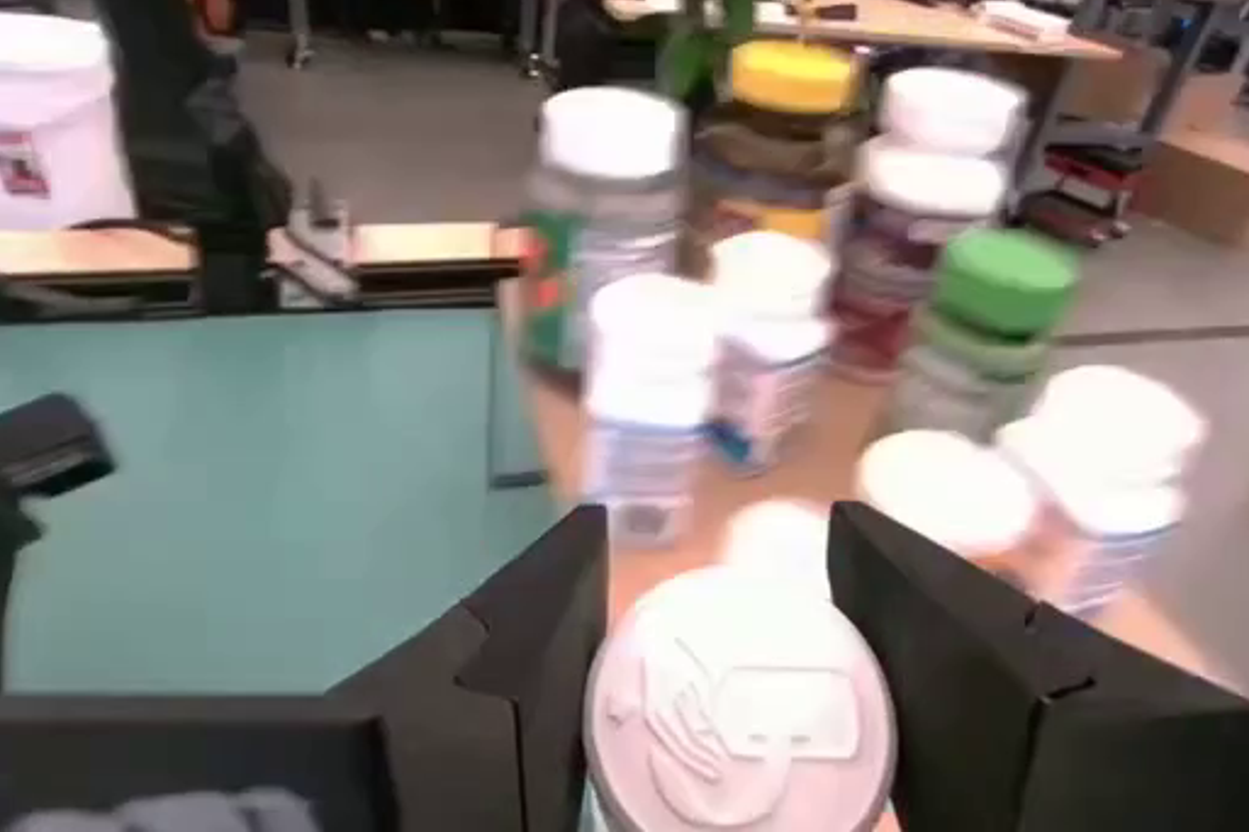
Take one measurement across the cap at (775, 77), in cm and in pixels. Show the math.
Physical size ≈ 4.6 cm
Endpoints: (731, 77), (853, 77)
Apparent size = 853 - 731 = 122 px
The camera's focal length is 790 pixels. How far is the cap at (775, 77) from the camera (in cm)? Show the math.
Depth = focal length * physical size / apparent size = 790 * 4.6 / 122 = 29.8 cm
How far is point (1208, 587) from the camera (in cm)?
169.1
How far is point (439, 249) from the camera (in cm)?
70.3
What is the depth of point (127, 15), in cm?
45.6
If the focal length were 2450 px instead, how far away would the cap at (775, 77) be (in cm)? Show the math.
Depth = focal length * physical size / apparent size = 2450 * 4.6 / 122 = 92.4 cm
